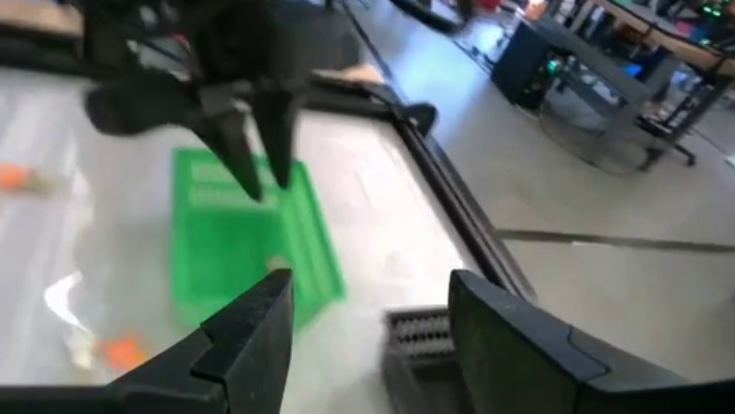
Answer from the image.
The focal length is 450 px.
| pixel (x=680, y=33) depth estimate | 279 cm |
| pixel (x=249, y=52) compared to pixel (x=435, y=91), nearer | Pixel (x=249, y=52) |
| pixel (x=512, y=4) depth from viewpoint | 406 cm |
| camera distance difference pixel (x=153, y=339) vs pixel (x=496, y=373) | 20 cm |
| pixel (x=427, y=44) observed depth | 384 cm |
| range pixel (x=496, y=373) to pixel (x=435, y=91) | 316 cm |
| Euclidean pixel (x=680, y=33)–pixel (x=512, y=4) | 159 cm |
| pixel (x=249, y=52) to pixel (x=427, y=44) dist | 384 cm |
